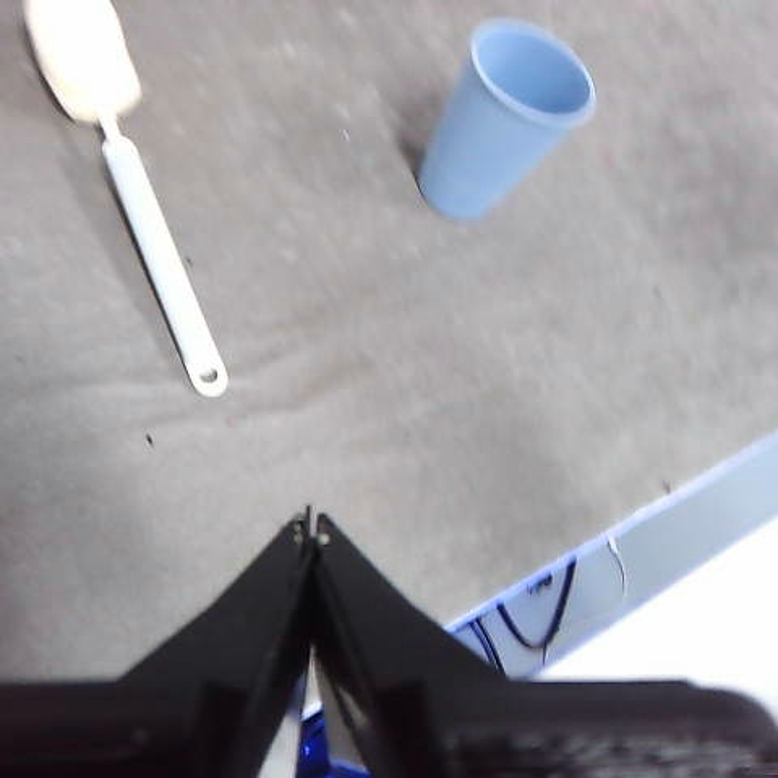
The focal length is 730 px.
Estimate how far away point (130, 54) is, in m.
0.511
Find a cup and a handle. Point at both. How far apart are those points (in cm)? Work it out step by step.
Cup: pixel (522, 73), depth ~ 48.3 cm
Handle: pixel (180, 307), depth ~ 40.6 cm
Difference in the image plane ~ 26.5 cm
Depth difference = 48.3 - 40.6 = 7.7 cm
Total distance = sqrt(difference in the image plane**2 + depth difference**2) = sqrt(26.5**2 + 7.7**2) = 27.6 cm
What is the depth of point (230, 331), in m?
0.426
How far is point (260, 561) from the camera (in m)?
0.110
